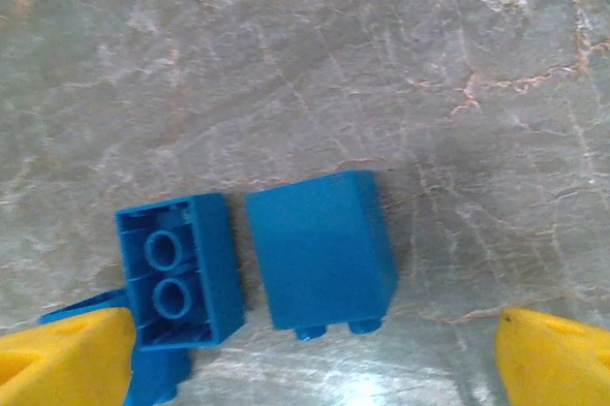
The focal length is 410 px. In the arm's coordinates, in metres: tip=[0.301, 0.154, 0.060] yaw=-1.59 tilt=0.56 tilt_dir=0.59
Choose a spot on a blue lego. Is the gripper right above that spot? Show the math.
Blue lego: pixel (323, 247)
Going straight down, the gripper lands at: (331, 311)
Error right in the picture ≈ -0.002 m
Error up in the picture ≈ 0.017 m
Picture right, in the arm's axes = (cos(yaw), sin(yaw)) = (cos(-1.59), sin(-1.59)) = (-0.019, -1.000)
Picture up, in the arm's axes = (-sin(yaw), cos(yaw)) = (1.000, -0.019)
Move = error right × picture right + error up × picture up = -0.002 × (-0.019, -1.000) + 0.017 × (1.000, -0.019) = (0.017, 0.002) m
Goal = tip + move = (0.301, 0.154) + (0.017, 0.002) = (0.318, 0.156) m
Distance to move = √(0.017² + 0.002²) = 0.017 m
Lined up (within 0.02 m)? 0.017 < 0.02, so yes
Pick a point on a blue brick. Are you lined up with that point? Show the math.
Blue brick: pixel (159, 370)
Going straight down, the gripper lands at: (331, 311)
Error right in the picture ≈ -0.067 m
Error up in the picture ≈ -0.033 m
Picture right, in the arm's axes = (cos(yaw), sin(yaw)) = (cos(-1.59), sin(-1.59)) = (-0.019, -1.000)
Picture up, in the arm's axes = (-sin(yaw), cos(yaw)) = (1.000, -0.019)
Move = error right × picture right + error up × picture up = -0.067 × (-0.019, -1.000) + (-0.033) × (1.000, -0.019) = (-0.032, 0.068) m
Goal = tip + move = (0.301, 0.154) + (-0.032, 0.068) = (0.269, 0.222) m
Distance to move = √((-0.032)² + 0.068²) = 0.075 m
Lined up (within 0.02 m)? 0.075 ≥ 0.02, so no
